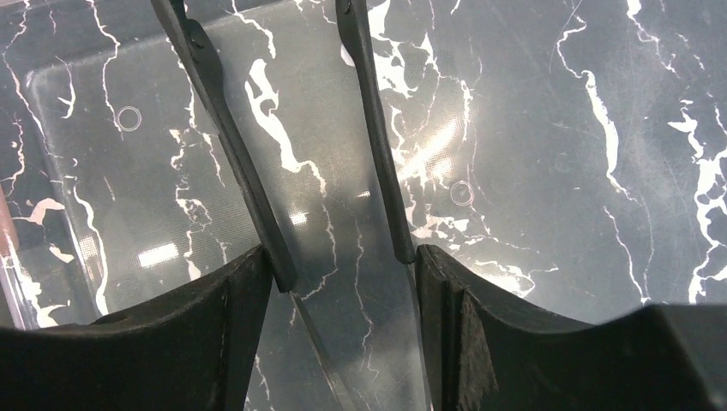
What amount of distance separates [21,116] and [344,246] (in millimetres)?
151

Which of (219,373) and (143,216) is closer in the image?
(219,373)

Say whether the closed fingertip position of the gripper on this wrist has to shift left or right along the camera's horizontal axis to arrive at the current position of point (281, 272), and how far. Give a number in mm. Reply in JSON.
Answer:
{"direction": "left", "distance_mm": 26}

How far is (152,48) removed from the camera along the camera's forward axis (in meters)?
0.161

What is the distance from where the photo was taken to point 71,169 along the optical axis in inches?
6.34

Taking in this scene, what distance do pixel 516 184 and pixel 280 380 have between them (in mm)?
139

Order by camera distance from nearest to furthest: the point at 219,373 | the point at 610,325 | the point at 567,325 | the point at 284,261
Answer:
the point at 610,325, the point at 567,325, the point at 219,373, the point at 284,261

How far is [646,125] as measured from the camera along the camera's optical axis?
0.562 ft

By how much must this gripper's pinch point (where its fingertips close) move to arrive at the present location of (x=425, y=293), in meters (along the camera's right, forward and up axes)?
(0.030, -0.017, -0.013)

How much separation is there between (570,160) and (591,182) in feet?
0.048

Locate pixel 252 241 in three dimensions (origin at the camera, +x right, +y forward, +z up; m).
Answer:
(-0.050, 0.165, -0.014)

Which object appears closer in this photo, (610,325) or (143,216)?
(610,325)

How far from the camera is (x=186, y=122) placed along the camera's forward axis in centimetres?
16.3

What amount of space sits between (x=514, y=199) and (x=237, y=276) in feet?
0.409

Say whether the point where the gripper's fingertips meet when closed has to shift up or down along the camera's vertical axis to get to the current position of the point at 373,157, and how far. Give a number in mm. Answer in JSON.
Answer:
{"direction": "up", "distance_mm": 40}

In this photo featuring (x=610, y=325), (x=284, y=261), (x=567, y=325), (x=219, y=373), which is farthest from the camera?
(x=284, y=261)

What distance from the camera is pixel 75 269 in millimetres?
162

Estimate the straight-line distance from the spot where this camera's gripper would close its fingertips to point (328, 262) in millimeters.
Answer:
20

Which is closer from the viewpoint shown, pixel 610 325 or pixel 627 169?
pixel 610 325

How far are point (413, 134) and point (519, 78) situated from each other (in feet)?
0.180

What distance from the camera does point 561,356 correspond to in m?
0.049

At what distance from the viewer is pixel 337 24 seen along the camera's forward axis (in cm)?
16.4

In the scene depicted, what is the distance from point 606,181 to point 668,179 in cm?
3.0

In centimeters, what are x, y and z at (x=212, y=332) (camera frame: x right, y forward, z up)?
(-3.7, 8.9, -3.0)

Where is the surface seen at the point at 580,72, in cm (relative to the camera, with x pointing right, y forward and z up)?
(10.0, 16.9, 6.3)

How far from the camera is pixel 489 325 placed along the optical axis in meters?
0.071

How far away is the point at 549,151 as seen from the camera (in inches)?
6.68
